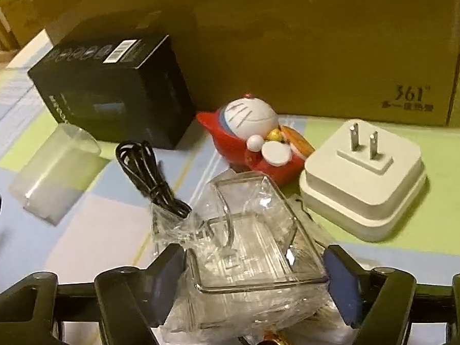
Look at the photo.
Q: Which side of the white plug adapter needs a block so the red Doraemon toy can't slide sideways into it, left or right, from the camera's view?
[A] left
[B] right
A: A
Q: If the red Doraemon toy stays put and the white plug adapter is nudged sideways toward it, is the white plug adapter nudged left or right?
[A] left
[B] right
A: A
